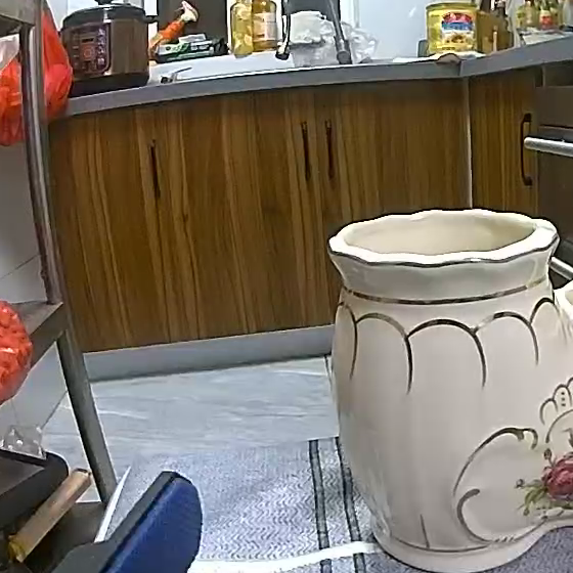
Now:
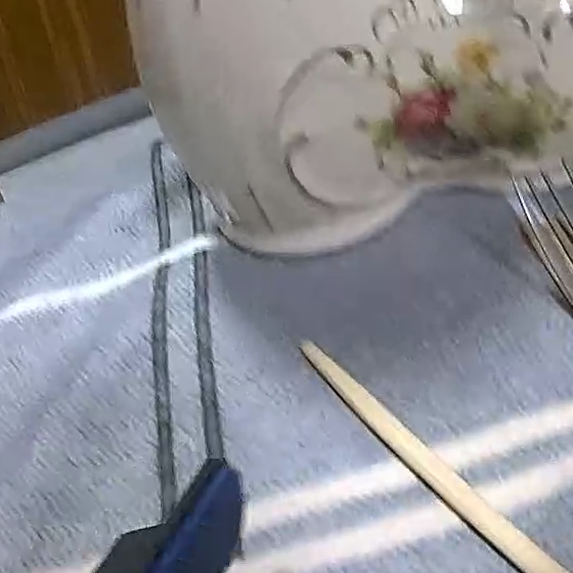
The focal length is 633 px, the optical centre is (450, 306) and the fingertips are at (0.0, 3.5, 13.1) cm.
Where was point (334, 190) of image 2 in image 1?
[490, 531]
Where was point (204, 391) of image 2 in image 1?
out of view
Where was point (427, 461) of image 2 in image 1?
out of view
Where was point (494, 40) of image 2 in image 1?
out of view
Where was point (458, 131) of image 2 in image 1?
out of view
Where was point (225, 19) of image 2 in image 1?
[431, 396]
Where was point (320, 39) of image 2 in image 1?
[502, 420]
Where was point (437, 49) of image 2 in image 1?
out of view
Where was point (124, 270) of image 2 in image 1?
[287, 557]
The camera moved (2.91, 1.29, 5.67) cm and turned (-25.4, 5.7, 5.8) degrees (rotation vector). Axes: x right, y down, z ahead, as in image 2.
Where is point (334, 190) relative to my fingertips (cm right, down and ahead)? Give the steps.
Match in image 1: (490, 531)
Lens distortion: small
Corrected for the turn = (490, 531) rotated by (25.4, -5.7, -5.8) degrees = (433, 240)
Disparity in x = 433 − 334 = 99 px
Pixels from centre = 433 − 450 = -17 px
Depth = (focal length × move right − pixels from centre × move ahead) / disparity = (633 × 2.91 − (-17) × 5.67) / 99 = (1842.03 − (-96.39)) / 99 = 1938.42 / 99 = 19.6 cm
Right of the camera ≈ -3.7 cm
Down from the camera ≈ -3.7 cm
From the fingertips = (right, down, depth) − fingertips = (-3.7, -3.7, 19.6) − (0.0, 3.5, 13.1) = (-3.7, -7.2, 6.5) cm
Would closing now pinch that exact spot? no
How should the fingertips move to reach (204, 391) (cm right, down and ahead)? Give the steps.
Match in image 1: out of view, so can't triangulate
Estimated depth ≈ 16.7 cm
Right of the camera ≈ -6.9 cm
Down from the camera ≈ 2.4 cm
From the fingertips = (right, down, depth) − fingertips = (-6.9, 2.4, 16.7) − (0.0, 3.5, 13.1) = (-6.9, -1.1, 3.6) cm
Would closing now pinch that exact spot? no
